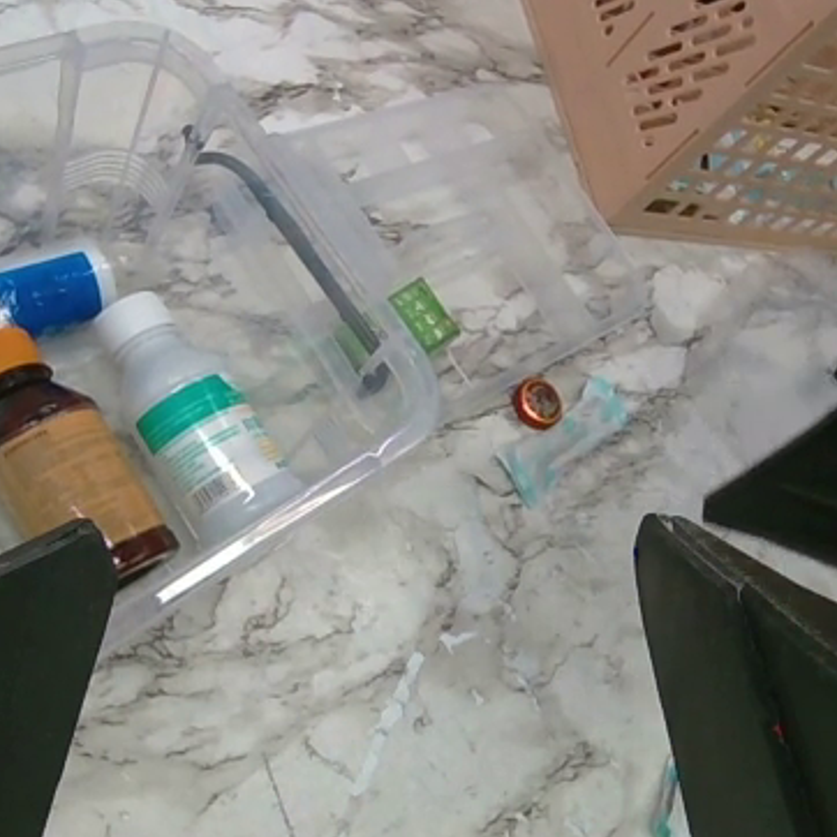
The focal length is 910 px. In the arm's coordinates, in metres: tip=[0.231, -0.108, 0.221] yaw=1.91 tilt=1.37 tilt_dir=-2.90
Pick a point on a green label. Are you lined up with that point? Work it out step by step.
Green label: at (204, 398)
Where the gripper would land if it went straight down: (133, 722)
Error right in the picture ≈ 0.002 m
Error up in the picture ≈ 0.106 m
Picture right, in the arm's axes = (cos(yaw), sin(yaw)) = (cos(1.91), sin(1.91)) = (-0.333, 0.943)
Picture up, in the arm's axes = (-sin(yaw), cos(yaw)) = (-0.943, -0.333)
Move = error right × picture right + error up × picture up = 0.002 × (-0.333, 0.943) + 0.106 × (-0.943, -0.333) = (-0.101, -0.033) m
Target = tip + move = (0.231, -0.108) + (-0.101, -0.033) = (0.130, -0.141) m
Length of the move = √((-0.101)² + (-0.033)²) = 0.106 m
Lined up (within 0.02 m)? 0.106 ≥ 0.02, so no
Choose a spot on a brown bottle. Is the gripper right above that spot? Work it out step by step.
Brown bottle: at (49, 456)
Where the gripper would land if it went straight down: (133, 722)
Error right in the picture ≈ -0.046 m
Error up in the picture ≈ 0.074 m
Picture right, in the arm's axes = (cos(yaw), sin(yaw)) = (cos(1.91), sin(1.91)) = (-0.333, 0.943)
Picture up, in the arm's axes = (-sin(yaw), cos(yaw)) = (-0.943, -0.333)
Move = error right × picture right + error up × picture up = -0.046 × (-0.333, 0.943) + 0.074 × (-0.943, -0.333) = (-0.054, -0.068) m
Target = tip + move = (0.231, -0.108) + (-0.054, -0.068) = (0.177, -0.176) m
Length of the move = √((-0.054)² + (-0.068)²) = 0.087 m
Lined up (within 0.02 m)? 0.087 ≥ 0.02, so no
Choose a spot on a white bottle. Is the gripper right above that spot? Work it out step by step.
White bottle: at (225, 475)
Where the gripper would land if it went straight down: (133, 722)
Error right in the picture ≈ 0.013 m
Error up in the picture ≈ 0.080 m
Picture right, in the arm's axes = (cos(yaw), sin(yaw)) = (cos(1.91), sin(1.91)) = (-0.333, 0.943)
Picture up, in the arm's axes = (-sin(yaw), cos(yaw)) = (-0.943, -0.333)
Move = error right × picture right + error up × picture up = 0.013 × (-0.333, 0.943) + 0.080 × (-0.943, -0.333) = (-0.080, -0.014) m
Target = tip + move = (0.231, -0.108) + (-0.080, -0.014) = (0.151, -0.122) m
Length of the move = √((-0.080)² + (-0.014)²) = 0.081 m
Lined up (within 0.02 m)? 0.081 ≥ 0.02, so no
